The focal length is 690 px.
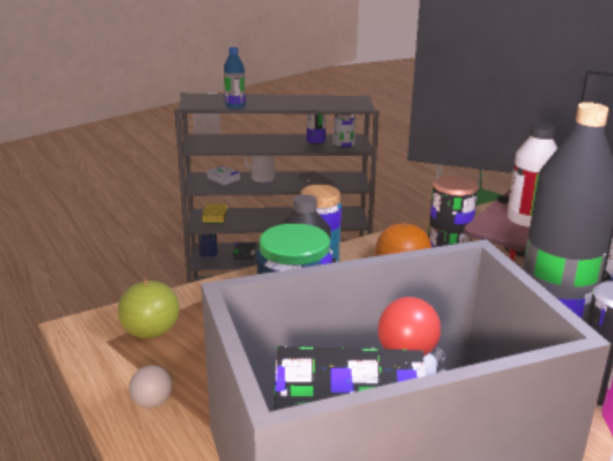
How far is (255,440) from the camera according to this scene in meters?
0.473

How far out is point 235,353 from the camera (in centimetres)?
54.5

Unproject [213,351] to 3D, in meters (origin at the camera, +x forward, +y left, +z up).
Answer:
(0.618, 0.080, -0.106)

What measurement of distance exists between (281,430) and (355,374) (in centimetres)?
11.0

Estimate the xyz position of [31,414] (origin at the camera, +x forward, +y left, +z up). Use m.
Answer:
(2.031, 0.759, -0.513)

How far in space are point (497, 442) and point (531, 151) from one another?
0.412m

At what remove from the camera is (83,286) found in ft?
8.701

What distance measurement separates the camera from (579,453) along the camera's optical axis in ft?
1.973

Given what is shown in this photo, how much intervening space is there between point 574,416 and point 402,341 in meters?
0.162

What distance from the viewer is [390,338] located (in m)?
0.596

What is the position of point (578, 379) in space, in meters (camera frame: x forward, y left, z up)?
(0.556, -0.226, -0.124)

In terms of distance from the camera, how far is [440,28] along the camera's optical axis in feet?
3.318

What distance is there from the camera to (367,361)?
1.899ft

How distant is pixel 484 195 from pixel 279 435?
1628 millimetres

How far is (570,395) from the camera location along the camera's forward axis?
0.562 meters

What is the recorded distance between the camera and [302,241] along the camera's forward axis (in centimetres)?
79.9

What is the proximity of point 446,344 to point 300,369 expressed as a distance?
24.0 cm
